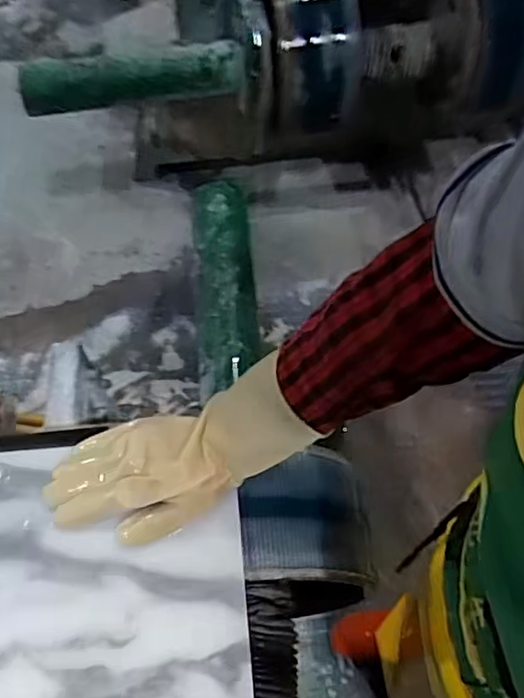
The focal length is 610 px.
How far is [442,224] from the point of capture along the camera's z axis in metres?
0.346

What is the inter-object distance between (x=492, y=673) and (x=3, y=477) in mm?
451

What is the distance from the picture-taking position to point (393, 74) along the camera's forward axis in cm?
118.0

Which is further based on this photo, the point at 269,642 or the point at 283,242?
the point at 283,242

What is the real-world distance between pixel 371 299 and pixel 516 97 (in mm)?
1022

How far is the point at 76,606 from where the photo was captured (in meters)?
0.513

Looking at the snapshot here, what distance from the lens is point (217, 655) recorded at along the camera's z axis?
1.613 feet

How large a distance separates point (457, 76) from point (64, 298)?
1068mm

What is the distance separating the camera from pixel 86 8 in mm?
2411

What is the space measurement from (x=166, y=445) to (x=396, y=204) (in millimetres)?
1489

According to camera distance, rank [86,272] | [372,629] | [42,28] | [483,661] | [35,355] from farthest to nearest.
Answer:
1. [42,28]
2. [86,272]
3. [35,355]
4. [372,629]
5. [483,661]

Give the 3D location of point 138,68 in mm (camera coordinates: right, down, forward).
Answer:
(-220, -492, 1109)

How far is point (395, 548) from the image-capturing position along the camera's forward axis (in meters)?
1.291

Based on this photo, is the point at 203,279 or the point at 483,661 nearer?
the point at 483,661

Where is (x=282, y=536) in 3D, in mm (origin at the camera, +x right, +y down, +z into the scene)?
(19, 176, 566)

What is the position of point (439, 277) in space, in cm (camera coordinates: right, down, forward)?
(9.6, -3.8, 34.5)

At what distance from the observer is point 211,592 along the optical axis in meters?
0.523

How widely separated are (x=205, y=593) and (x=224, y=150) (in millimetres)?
1547

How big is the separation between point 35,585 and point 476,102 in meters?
1.126

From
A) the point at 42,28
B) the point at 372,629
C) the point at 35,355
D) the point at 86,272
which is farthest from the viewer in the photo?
the point at 42,28

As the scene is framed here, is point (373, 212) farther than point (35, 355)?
Yes

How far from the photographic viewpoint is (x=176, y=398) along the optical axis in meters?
1.496

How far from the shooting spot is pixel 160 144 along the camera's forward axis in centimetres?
173.9
